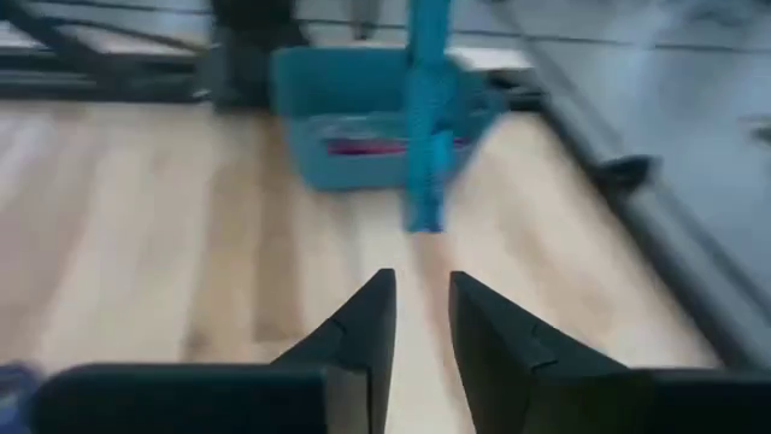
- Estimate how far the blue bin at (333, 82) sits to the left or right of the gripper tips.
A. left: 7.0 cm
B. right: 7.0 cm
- A. left: 7.0 cm
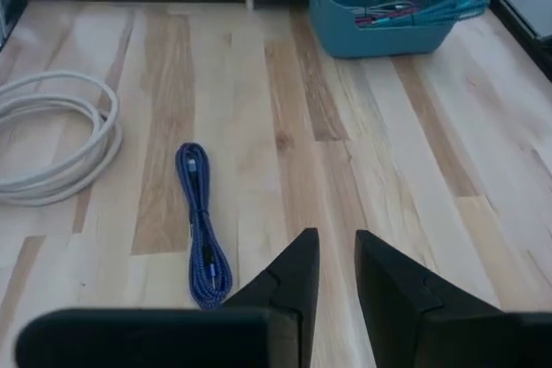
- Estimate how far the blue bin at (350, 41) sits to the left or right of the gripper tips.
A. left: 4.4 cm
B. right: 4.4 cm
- B. right: 4.4 cm
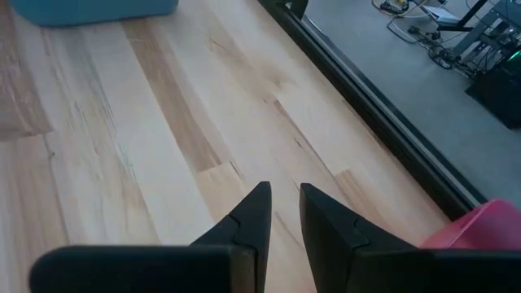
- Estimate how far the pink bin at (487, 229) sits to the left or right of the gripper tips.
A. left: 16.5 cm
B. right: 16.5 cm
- B. right: 16.5 cm
